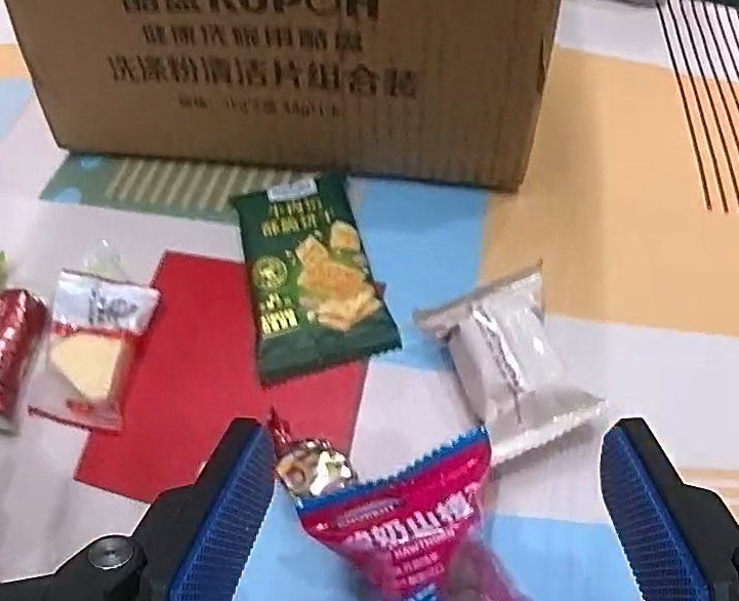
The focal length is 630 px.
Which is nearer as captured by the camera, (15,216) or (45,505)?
(45,505)

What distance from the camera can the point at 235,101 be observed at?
25.1 centimetres

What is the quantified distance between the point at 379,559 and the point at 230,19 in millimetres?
191

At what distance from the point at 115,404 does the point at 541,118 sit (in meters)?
0.239

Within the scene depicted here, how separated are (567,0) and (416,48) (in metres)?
0.224

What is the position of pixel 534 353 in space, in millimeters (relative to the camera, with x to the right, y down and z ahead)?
(53, 17, 198)

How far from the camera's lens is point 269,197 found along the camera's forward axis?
0.855 feet

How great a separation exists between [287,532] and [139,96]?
0.189 metres

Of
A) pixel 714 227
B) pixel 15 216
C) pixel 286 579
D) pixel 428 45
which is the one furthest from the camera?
pixel 15 216

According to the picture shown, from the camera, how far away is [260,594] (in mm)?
184

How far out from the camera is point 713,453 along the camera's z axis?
20.0cm

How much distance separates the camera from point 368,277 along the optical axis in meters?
0.240

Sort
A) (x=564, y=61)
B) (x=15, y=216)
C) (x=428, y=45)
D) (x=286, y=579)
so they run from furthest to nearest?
(x=564, y=61), (x=15, y=216), (x=428, y=45), (x=286, y=579)

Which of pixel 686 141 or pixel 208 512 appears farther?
pixel 686 141

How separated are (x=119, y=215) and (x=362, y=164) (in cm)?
11.6

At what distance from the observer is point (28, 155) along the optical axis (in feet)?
1.005

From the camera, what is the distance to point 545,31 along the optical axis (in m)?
0.201

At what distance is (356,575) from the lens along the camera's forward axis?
0.612 feet

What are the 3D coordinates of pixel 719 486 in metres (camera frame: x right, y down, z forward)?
(0.122, 0.069, 0.193)

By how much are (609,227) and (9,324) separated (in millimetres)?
256

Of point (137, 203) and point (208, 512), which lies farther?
point (137, 203)

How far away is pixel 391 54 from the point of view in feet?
0.722

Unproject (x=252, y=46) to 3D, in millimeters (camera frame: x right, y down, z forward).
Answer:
(-47, -96, 227)
